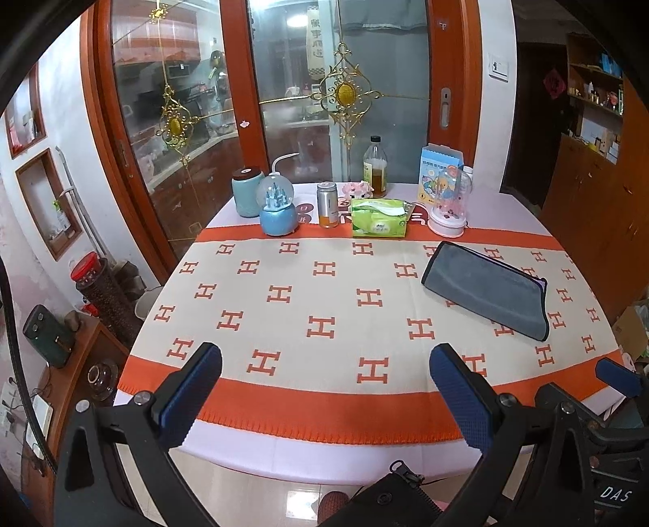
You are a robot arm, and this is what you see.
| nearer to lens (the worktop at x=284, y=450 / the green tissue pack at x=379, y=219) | The worktop. |
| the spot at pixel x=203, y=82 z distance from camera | 66.5 centimeters. |
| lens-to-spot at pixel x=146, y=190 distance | 99.4 centimeters. |
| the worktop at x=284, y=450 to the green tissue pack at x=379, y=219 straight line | 50.7 centimeters. |
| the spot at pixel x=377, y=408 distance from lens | 31.5 centimeters. |
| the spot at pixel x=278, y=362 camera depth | 38.2 centimeters. |
